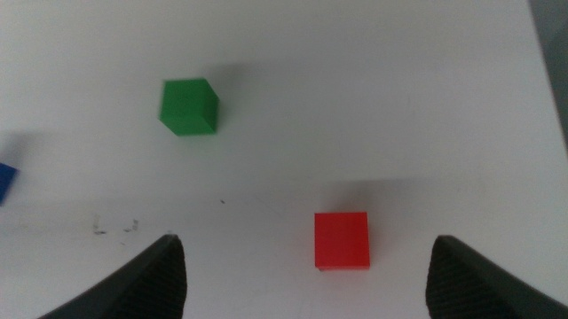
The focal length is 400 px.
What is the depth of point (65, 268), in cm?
45.6
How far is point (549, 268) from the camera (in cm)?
38.2
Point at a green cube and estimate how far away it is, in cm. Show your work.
Position in the image: (190, 100)
Edges: (161, 106), (216, 106)
Size in pixels = 216 − 161 = 55 px
Real size ≈ 6.3 cm
Depth = focal length × real size ÷ size in pixels = 400 × 6.3 ÷ 55 = 45.8 cm
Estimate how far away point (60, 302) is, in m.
0.45
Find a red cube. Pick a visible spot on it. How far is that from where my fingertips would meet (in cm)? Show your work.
Where the fingertips would meet: at (306, 265), depth ≈ 11.9 cm
Red cube: at (342, 229), depth ≈ 37.2 cm
Forward = object depth − fingertip depth = 37.2 − 11.9 = 25.3 cm
Right of the fingertips ≈ 4.7 cm
Down from the fingertips ≈ 3.4 cm
Total distance = √(forward² + right² + down²) = √(25.3² + 4.7² + 3.4²) = 26.0 cm
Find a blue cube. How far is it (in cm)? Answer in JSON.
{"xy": [9, 172], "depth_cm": 49.4}
